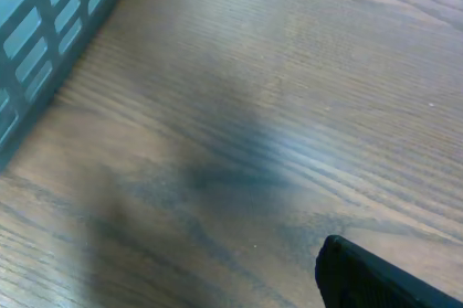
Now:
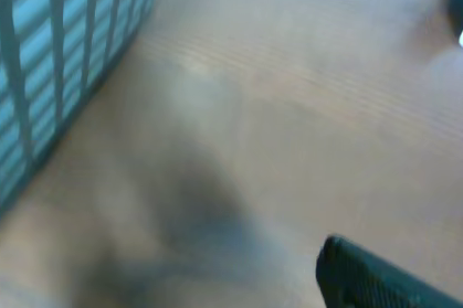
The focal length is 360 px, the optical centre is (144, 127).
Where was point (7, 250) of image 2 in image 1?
[40, 160]
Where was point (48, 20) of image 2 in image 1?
out of view
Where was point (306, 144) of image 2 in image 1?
[365, 40]
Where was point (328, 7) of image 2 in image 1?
out of view
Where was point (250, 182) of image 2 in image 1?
[299, 84]
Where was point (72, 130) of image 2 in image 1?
[99, 37]
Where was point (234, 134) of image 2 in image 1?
[280, 32]
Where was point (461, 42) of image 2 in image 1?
out of view
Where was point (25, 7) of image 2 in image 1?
out of view
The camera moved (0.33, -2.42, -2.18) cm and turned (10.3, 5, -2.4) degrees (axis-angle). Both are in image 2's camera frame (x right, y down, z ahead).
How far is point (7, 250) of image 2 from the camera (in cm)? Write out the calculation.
In image 1: (40, 160)
Lens distortion: small
With the camera's turn undone = (40, 160) rotated by (-10.3, -5, 2.4) degrees = (-2, 224)
Disparity in y = 224 − 250 = -26 px
Pixels from centre = 224 − 127 = 97 px
Depth = (focal length × move down − pixels from centre × move ahead) / disparity = (360 × (-2.42) − 97 × (-2.18)) / (-26) = (-871.2 − (-211.46)) / (-26) = -659.74 / (-26) = 25.4 cm
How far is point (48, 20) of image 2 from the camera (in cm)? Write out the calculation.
In image 1: out of view, so can't triangulate
Depth by eye ≈ 17.0 cm
